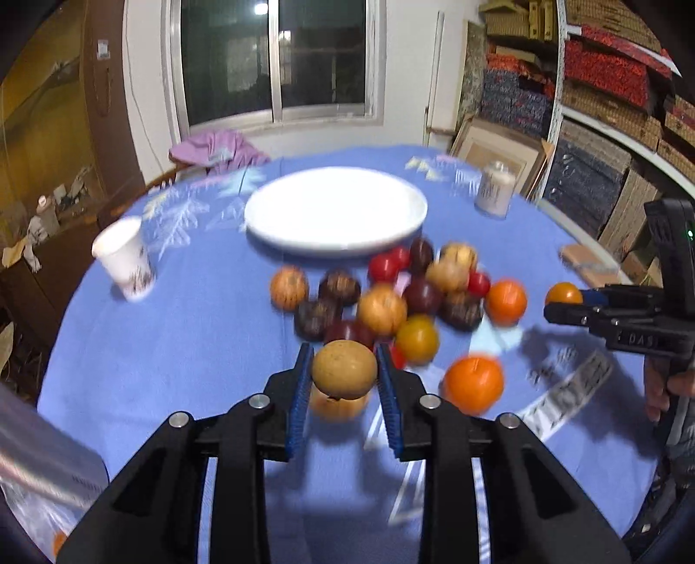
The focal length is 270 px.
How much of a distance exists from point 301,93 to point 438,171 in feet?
3.713

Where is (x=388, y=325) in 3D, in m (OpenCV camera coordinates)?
(0.037, 0.032, 0.214)

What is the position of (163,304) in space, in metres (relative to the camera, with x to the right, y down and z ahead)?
(-0.208, 0.021, 0.259)

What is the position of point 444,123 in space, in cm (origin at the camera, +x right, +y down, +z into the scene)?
(63.4, -102.1, 136.5)

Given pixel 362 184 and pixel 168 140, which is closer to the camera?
pixel 362 184

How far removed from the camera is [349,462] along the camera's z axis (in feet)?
0.505

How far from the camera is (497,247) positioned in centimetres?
34.5

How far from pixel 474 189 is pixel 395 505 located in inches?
22.20

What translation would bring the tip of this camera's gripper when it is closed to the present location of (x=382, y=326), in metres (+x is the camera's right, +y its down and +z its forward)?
(0.032, -0.002, 0.083)

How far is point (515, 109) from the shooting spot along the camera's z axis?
101.8 centimetres

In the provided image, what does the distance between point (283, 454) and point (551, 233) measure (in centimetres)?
53.6

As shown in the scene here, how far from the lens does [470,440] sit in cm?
6.1

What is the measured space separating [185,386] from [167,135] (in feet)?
4.664

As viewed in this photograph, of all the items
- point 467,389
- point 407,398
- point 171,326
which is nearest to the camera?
point 407,398

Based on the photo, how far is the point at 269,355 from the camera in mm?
218

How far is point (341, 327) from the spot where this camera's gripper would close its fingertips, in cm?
6.7

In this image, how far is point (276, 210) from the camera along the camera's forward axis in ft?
1.282

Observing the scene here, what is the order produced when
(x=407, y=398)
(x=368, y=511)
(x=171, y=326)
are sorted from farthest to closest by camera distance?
(x=171, y=326) → (x=368, y=511) → (x=407, y=398)

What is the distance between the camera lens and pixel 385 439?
16.6cm

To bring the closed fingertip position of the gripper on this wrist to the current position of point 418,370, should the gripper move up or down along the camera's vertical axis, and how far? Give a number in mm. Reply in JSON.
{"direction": "down", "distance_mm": 36}

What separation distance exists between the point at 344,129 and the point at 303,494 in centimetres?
154.8

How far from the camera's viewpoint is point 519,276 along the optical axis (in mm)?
297

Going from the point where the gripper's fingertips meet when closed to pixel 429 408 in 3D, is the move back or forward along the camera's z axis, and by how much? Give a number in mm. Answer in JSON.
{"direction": "back", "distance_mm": 60}

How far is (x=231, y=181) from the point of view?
0.509 metres

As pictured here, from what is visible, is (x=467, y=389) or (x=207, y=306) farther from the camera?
(x=207, y=306)

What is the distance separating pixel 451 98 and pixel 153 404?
1844mm
